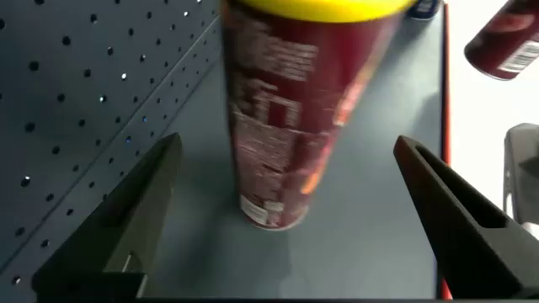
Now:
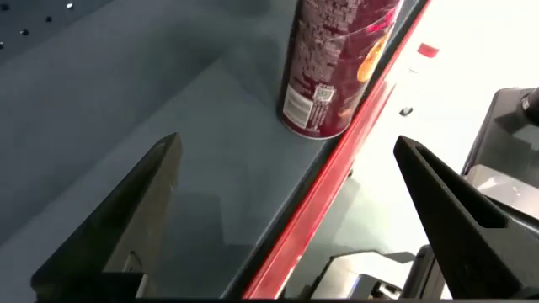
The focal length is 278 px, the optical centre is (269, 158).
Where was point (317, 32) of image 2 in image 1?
hidden
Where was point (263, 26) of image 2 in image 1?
hidden
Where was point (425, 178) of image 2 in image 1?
on the gripper
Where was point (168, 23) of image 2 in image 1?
[216, 178]
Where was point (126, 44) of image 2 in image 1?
[180, 219]
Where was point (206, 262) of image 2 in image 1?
out of view
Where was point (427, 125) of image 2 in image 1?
hidden
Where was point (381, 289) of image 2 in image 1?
out of view
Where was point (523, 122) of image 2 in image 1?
out of view
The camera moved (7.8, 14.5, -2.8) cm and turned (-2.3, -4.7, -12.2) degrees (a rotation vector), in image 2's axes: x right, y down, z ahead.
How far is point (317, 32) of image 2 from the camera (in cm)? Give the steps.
Match in image 1: hidden, so can't triangulate
Depth ~ 15.8 cm
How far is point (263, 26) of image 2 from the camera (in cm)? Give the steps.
Match in image 1: hidden, so can't triangulate
Depth ~ 30.5 cm
